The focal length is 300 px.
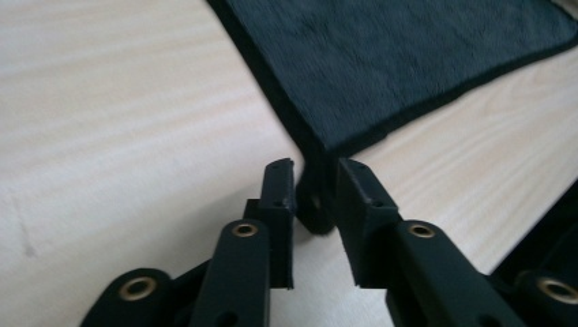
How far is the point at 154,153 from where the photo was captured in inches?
5.41

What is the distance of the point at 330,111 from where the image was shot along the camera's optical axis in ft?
0.574

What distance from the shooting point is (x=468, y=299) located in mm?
50

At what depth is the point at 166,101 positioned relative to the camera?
0.152m

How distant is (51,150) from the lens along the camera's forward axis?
4.98 inches

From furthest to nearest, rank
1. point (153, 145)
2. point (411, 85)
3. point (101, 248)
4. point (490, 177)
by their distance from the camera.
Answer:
point (411, 85) > point (490, 177) > point (153, 145) > point (101, 248)

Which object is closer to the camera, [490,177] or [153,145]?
[153,145]

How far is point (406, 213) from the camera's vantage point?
15.4 centimetres

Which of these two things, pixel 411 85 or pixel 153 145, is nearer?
pixel 153 145

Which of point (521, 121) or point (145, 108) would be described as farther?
point (521, 121)

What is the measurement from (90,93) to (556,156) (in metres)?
0.293

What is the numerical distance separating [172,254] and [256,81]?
0.104 meters

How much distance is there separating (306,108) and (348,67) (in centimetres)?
5.1

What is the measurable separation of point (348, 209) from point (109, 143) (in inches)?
4.39

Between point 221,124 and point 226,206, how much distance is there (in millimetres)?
44

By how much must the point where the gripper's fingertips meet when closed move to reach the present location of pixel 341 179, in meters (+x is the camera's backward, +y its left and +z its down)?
(0.015, -0.008, -0.002)

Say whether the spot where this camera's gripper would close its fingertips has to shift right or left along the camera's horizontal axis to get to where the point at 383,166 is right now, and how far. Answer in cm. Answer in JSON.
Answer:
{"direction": "right", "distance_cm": 4.3}

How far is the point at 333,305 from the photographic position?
12.5cm

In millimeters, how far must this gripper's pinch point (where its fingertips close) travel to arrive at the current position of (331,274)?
46

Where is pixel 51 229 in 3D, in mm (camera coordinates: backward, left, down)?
(-113, 92, 25)

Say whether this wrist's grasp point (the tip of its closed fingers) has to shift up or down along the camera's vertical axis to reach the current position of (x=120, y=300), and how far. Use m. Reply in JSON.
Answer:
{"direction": "down", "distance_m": 0.017}

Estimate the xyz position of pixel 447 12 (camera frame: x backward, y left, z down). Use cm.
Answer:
(-26.1, -14.1, -13.4)

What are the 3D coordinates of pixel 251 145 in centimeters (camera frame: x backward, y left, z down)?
(-15.1, 1.9, -1.0)

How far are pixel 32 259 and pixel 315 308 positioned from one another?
4.29 inches

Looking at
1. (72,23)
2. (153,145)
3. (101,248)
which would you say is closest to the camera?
(101,248)

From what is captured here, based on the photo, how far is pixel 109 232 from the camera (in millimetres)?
117

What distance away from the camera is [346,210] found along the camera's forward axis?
0.300ft
